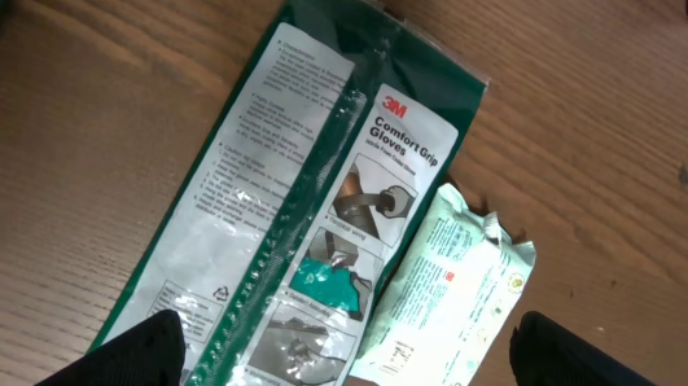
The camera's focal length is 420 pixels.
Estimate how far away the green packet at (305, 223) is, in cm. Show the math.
Actual size ≈ 13.0 cm
Opposite edges: (195, 163), (390, 270)
Size in pixels = √((390 - 195)² + (270 - 163)²) = 222 px
Distance from the camera = focal length × actual size / size in pixels = 420 × 13.0 / 222 = 24.6 cm
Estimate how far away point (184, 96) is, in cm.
23.9
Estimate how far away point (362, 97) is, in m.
0.249
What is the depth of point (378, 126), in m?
0.250
